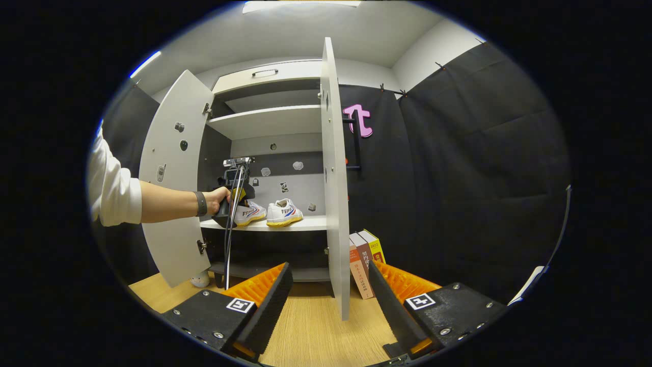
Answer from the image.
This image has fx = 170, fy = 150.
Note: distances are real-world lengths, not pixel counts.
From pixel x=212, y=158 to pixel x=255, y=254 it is 528mm.
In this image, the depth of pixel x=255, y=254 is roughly 639mm.
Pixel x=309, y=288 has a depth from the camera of 521mm.
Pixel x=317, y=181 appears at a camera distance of 800mm.
